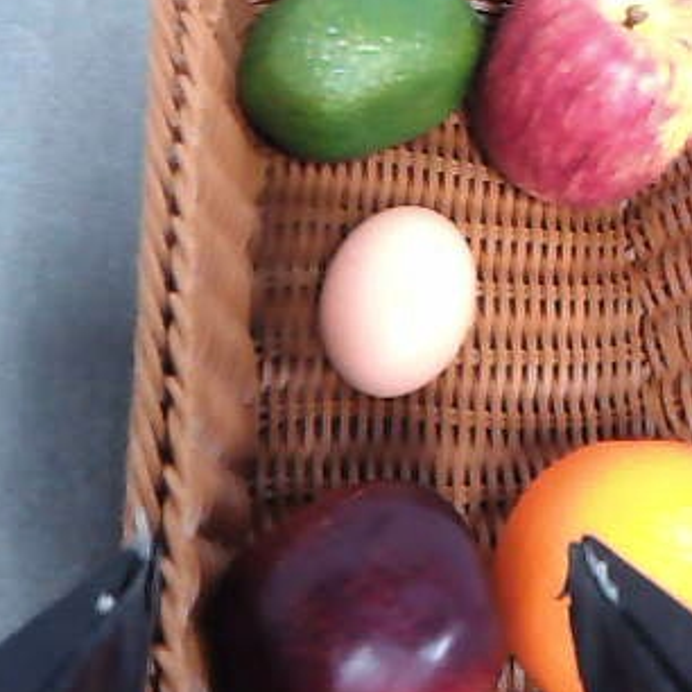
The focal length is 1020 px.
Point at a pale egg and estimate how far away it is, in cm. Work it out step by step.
Pixel: (394, 299)
Opposite edges: (399, 206), (399, 396)
Size in pixels = 396 - 206 = 190 px
Actual size ≈ 5.6 cm
Distance = focal length * actual size / size in pixels = 1020 * 5.6 / 190 = 30.1 cm
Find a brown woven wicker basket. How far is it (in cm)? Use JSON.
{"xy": [188, 351], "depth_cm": 24.4}
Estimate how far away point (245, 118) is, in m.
0.318
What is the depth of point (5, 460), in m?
0.288
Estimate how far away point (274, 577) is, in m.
0.232
